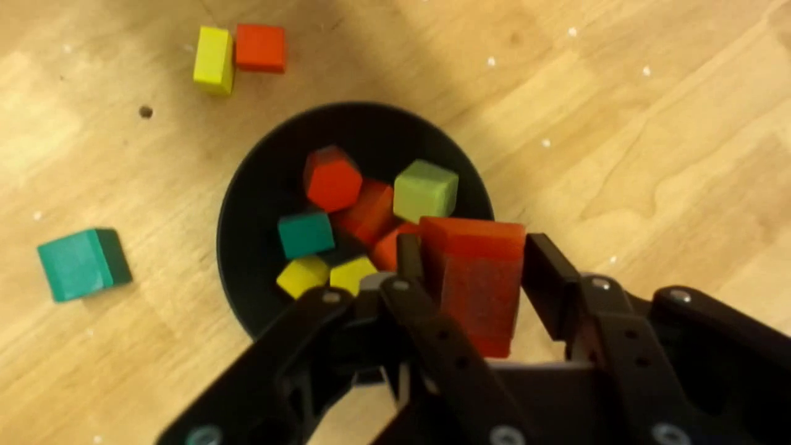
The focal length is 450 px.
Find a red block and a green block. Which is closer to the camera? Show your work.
Red block: at (482, 296), depth ≈ 15.2 cm
Green block: at (75, 266), depth ≈ 29.3 cm
Comparison: 15.2 < 29.3
Closer: red block
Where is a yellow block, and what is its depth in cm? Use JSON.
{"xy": [213, 58], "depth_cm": 30.6}
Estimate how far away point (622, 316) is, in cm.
10.3
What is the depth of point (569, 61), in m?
0.364
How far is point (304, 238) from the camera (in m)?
0.301
